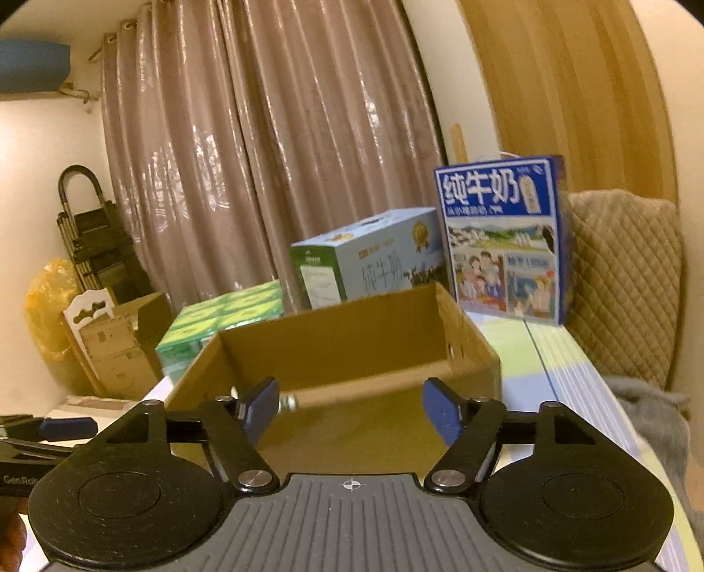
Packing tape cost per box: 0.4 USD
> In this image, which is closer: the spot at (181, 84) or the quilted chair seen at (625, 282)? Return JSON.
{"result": "quilted chair seen at (625, 282)"}
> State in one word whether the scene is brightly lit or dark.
Bright
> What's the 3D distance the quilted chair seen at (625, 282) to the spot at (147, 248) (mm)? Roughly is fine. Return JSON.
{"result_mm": 2232}
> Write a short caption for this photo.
Robot gripper facing an open cardboard box
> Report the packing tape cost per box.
0.4 USD
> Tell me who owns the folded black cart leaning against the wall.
Can't tell from the photo
